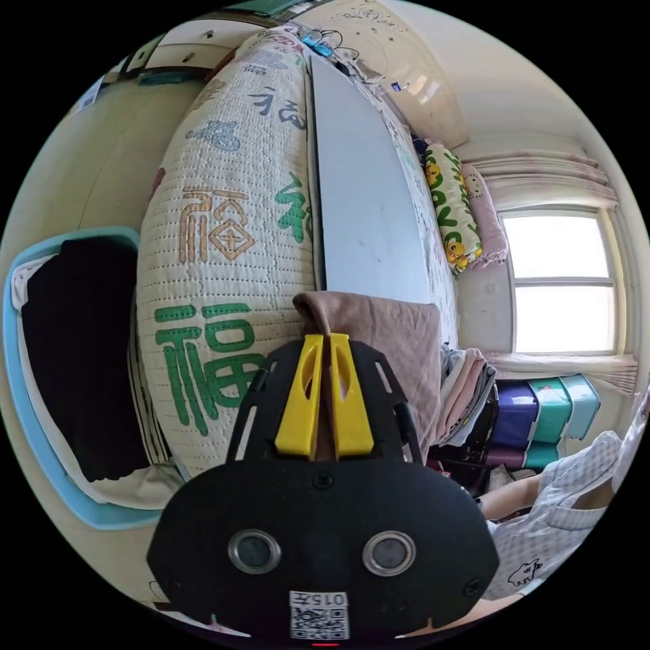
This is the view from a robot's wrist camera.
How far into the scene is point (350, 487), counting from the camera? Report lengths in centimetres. 4.3 centimetres.
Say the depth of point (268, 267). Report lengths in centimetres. 14.6 centimetres.
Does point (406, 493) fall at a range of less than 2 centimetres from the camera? No.
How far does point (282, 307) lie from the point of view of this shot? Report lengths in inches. 6.1 inches.
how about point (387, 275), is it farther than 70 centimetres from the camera No.
